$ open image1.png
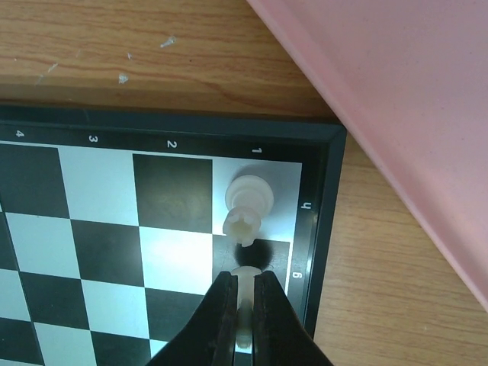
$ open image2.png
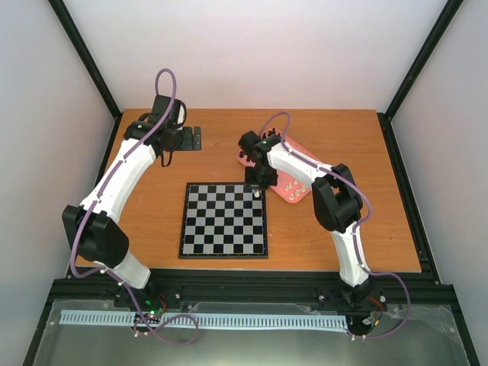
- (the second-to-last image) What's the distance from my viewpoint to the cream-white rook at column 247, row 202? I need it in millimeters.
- around 103 mm
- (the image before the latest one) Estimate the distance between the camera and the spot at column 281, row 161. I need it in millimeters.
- around 108 mm
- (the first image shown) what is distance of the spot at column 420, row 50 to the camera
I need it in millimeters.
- around 102 mm
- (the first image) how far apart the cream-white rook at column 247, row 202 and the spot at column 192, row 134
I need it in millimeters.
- around 32 mm
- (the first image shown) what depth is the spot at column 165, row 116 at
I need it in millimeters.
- around 108 mm
